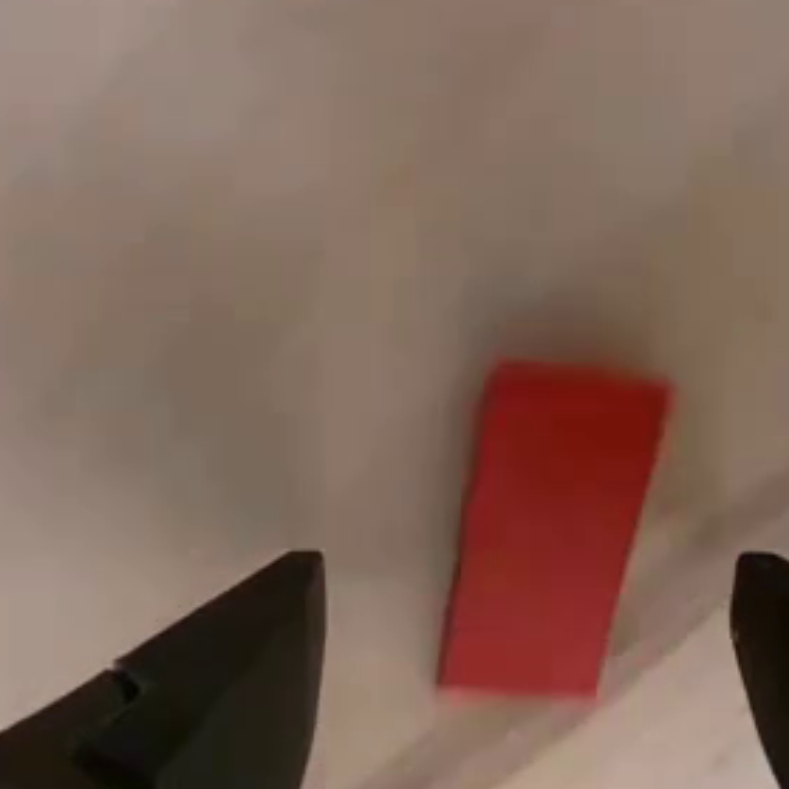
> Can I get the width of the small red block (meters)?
0.021 m
